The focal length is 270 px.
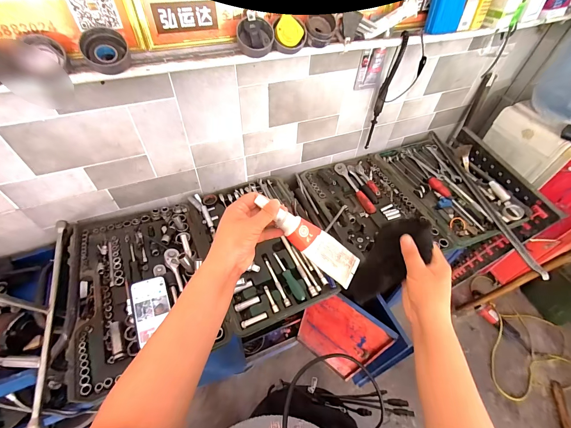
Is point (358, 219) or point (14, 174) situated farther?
point (358, 219)

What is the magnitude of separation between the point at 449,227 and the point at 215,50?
81.7 cm

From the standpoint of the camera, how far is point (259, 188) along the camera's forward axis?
903 millimetres

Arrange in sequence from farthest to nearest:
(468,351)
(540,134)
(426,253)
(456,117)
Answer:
(468,351) > (456,117) > (540,134) > (426,253)

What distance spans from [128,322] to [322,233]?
0.505 meters

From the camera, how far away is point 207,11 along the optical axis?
1.825 ft

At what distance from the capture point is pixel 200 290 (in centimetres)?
31.9

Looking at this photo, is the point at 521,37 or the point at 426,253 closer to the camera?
the point at 426,253

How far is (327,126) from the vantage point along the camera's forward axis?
35.43 inches

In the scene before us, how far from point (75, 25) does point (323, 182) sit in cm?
74.0

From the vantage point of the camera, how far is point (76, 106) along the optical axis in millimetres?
554

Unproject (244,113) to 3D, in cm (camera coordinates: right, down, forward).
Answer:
(-11.3, -27.7, 74.1)

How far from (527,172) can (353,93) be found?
0.753m

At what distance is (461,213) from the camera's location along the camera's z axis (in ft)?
2.919

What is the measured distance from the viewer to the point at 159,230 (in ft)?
2.541

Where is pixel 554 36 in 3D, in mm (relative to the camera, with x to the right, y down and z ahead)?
(992, -651, 1009)

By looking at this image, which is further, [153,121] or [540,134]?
[540,134]

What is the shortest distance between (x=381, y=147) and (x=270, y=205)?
33.66 inches

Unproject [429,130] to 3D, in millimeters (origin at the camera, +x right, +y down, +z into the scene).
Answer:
(612, -352, 1146)

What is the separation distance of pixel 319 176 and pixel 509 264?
1.302m

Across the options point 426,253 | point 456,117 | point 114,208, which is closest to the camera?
point 426,253

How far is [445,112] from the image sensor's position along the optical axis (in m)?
1.118

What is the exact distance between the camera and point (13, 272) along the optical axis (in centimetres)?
72.3
